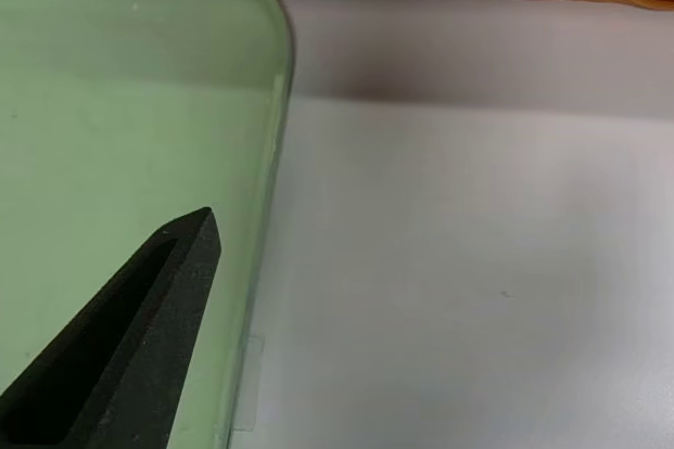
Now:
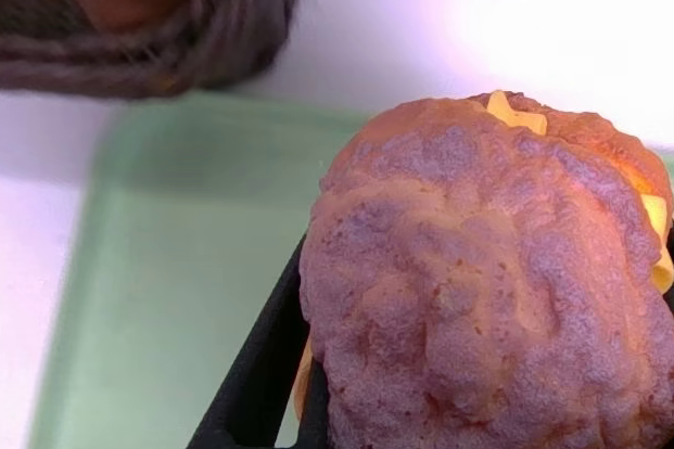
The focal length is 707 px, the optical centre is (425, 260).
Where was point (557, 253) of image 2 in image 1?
out of view
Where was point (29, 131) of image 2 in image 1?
out of view
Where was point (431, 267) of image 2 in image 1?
out of view
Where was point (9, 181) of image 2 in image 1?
out of view
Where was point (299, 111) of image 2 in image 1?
out of view
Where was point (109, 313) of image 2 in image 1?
out of view
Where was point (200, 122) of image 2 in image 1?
out of view
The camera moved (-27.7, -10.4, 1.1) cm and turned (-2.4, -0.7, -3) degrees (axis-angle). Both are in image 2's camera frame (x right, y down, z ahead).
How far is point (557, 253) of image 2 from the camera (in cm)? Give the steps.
In image 1: out of view, so can't triangulate
Estimated depth ≈ 8.8 cm
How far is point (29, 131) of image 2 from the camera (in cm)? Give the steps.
In image 1: out of view, so can't triangulate
Estimated depth ≈ 30.0 cm
